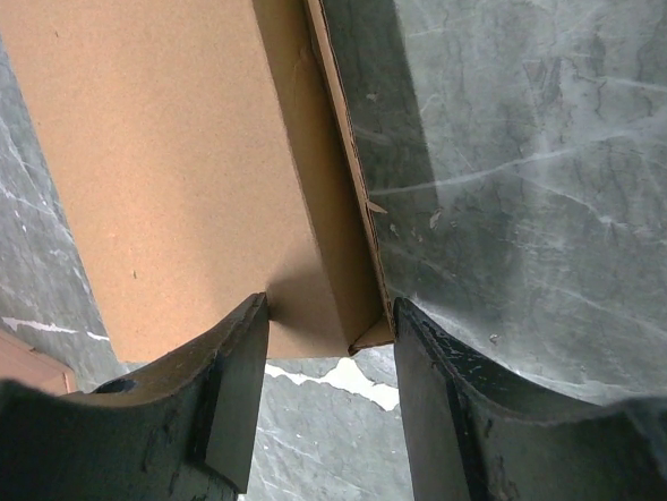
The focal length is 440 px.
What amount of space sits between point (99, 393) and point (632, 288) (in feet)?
0.441

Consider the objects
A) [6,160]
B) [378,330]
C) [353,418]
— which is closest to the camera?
[378,330]

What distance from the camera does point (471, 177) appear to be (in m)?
0.139

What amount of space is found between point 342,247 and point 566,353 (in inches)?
3.06

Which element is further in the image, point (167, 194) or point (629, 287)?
point (167, 194)

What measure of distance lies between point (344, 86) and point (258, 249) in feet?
0.207

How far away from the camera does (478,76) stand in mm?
130

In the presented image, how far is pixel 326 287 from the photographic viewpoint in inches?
5.38

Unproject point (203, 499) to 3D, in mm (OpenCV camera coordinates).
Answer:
(-23, 44, 78)

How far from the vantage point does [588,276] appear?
12.9cm

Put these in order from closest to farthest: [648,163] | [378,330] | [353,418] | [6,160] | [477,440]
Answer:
[477,440]
[648,163]
[378,330]
[353,418]
[6,160]

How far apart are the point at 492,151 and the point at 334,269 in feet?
0.196

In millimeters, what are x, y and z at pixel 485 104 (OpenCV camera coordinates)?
(45, -43, 131)

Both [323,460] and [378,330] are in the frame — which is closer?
[378,330]

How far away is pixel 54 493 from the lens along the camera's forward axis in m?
0.042

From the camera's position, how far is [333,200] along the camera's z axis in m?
0.139

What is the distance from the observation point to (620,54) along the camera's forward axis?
112 mm

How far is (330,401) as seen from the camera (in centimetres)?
19.2

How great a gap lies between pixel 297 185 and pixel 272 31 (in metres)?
0.045

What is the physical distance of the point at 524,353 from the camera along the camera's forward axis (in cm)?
14.4

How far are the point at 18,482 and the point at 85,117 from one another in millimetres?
169

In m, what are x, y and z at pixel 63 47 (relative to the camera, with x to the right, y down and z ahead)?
(-0.103, -0.078, 0.168)

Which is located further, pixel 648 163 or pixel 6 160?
pixel 6 160
